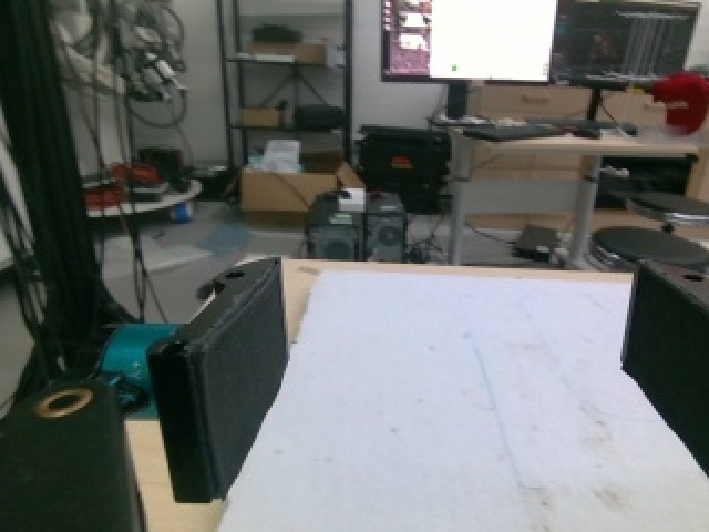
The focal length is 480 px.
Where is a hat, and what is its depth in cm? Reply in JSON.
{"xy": [685, 91], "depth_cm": 161.7}
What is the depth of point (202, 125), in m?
3.197
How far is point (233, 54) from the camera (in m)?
3.100
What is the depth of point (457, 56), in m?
1.720
